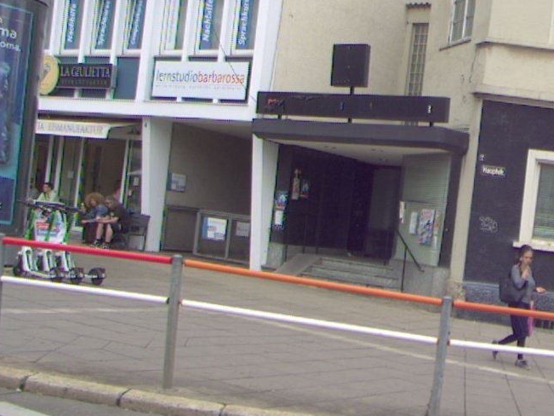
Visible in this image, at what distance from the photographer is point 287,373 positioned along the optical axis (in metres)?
8.19

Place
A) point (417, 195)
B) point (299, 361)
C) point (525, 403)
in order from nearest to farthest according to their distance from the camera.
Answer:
point (525, 403)
point (299, 361)
point (417, 195)

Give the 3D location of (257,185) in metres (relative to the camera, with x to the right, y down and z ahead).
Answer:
(-0.36, -0.47, 19.29)

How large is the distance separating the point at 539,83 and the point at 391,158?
469 cm

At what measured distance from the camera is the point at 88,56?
23097 millimetres

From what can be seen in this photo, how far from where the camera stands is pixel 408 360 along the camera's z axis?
10.1m

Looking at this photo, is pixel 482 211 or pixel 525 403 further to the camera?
pixel 482 211

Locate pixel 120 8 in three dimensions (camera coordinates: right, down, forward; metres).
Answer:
(-3.63, -4.66, 22.38)

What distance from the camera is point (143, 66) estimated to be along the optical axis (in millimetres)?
21431

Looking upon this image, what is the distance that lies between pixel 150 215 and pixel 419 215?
7522mm

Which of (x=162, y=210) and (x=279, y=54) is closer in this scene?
(x=279, y=54)

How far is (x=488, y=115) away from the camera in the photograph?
15.4 meters

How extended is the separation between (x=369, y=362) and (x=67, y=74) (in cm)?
1577

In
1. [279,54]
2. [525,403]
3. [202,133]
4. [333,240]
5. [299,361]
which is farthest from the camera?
[202,133]

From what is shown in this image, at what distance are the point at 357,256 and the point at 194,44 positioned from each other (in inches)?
244

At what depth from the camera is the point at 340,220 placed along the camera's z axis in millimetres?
20924

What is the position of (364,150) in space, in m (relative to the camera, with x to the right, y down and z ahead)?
(1.89, -1.19, 18.19)

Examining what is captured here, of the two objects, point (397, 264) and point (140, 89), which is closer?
point (397, 264)

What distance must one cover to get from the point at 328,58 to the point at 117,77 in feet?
17.4

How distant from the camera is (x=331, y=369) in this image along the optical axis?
28.8ft

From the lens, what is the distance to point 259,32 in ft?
62.5

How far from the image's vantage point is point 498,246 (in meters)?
15.3

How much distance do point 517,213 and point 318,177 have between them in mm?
5961
